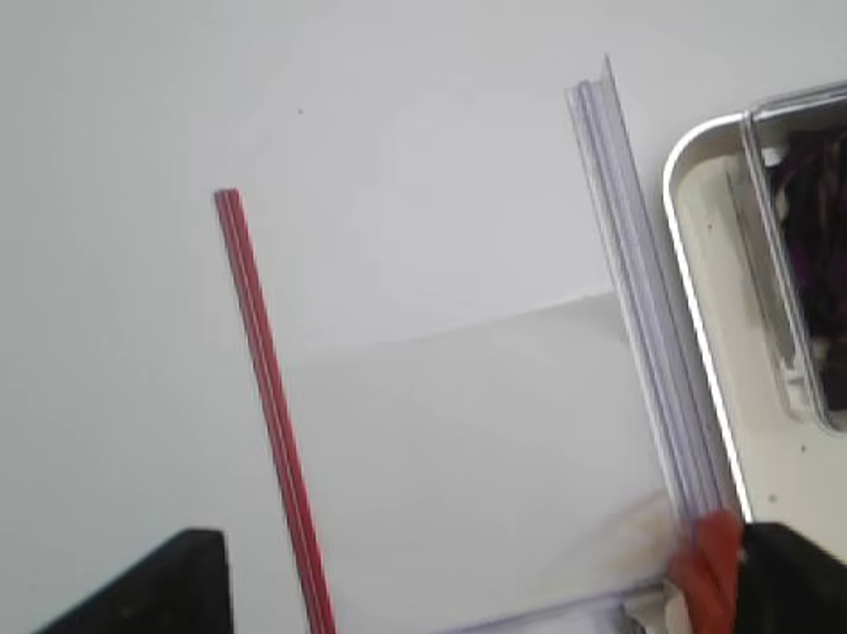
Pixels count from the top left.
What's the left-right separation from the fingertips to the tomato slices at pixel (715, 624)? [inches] Right: 3.4 in
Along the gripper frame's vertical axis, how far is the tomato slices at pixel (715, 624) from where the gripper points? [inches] Down: 4.9 in
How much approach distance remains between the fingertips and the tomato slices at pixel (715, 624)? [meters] Approximately 0.159 m
